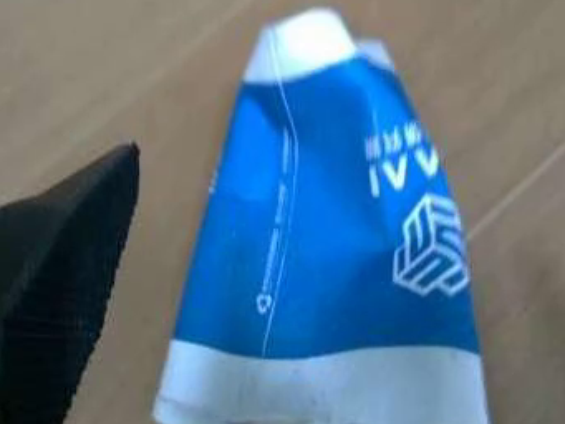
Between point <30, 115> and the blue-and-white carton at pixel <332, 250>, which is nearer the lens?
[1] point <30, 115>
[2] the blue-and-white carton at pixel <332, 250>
[2] the blue-and-white carton at pixel <332, 250>

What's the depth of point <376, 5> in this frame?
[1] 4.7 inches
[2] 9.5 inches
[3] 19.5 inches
[2] 9.5 inches

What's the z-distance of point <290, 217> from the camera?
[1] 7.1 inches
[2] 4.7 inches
[1] 7.1 inches

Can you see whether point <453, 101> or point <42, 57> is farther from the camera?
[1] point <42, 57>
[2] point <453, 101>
[1] point <42, 57>

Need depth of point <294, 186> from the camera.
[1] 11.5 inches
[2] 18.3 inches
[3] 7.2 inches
[3] 7.2 inches

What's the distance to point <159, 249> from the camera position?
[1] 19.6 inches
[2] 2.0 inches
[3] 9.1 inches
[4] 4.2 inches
[3] 9.1 inches

